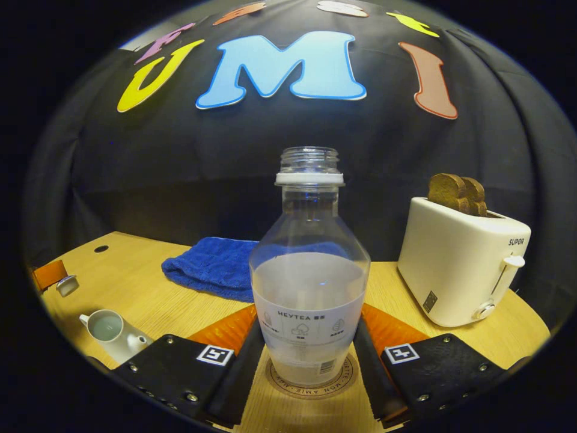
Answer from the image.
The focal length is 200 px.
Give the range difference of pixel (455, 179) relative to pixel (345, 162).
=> about -15.7 cm
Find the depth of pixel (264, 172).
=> about 34.2 cm
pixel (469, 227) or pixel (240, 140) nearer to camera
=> pixel (469, 227)
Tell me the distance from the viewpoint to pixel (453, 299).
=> about 13.0 cm
